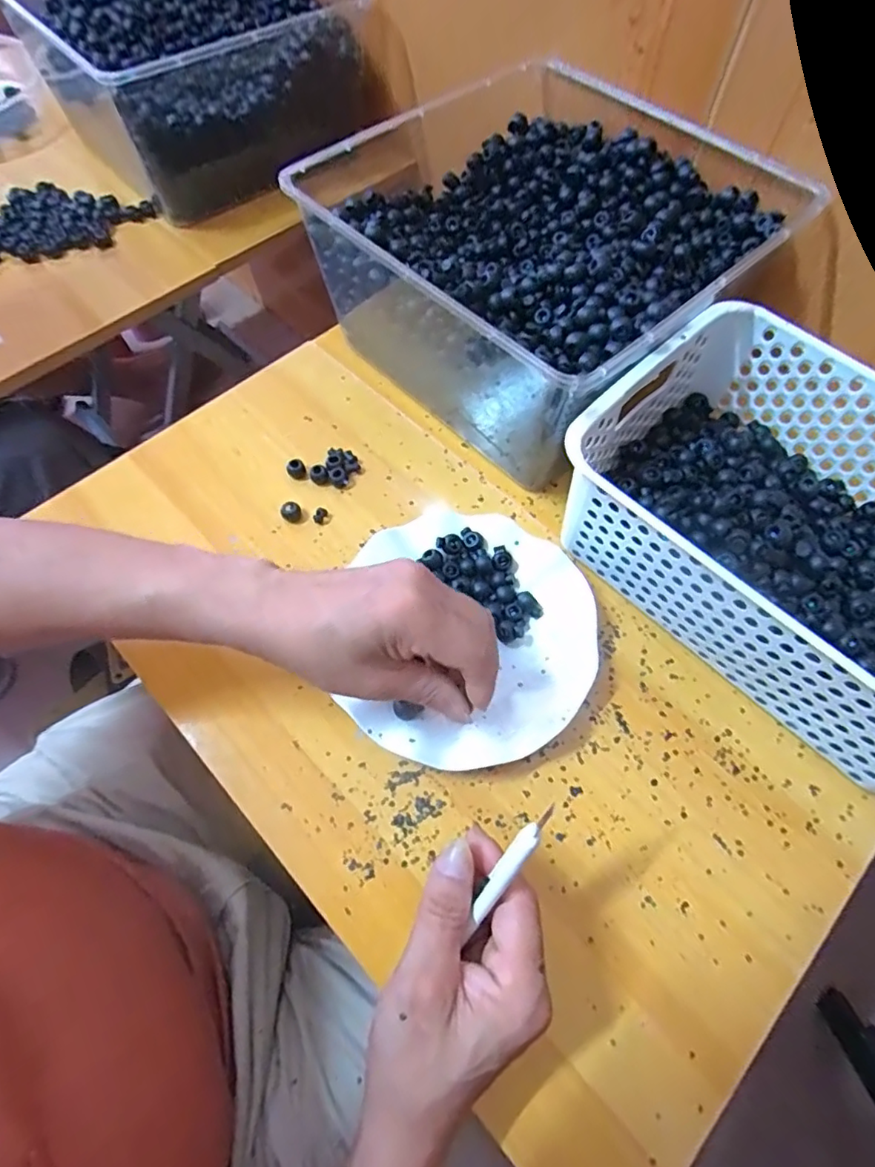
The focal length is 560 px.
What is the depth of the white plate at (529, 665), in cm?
39.9
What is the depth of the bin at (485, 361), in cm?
48.9
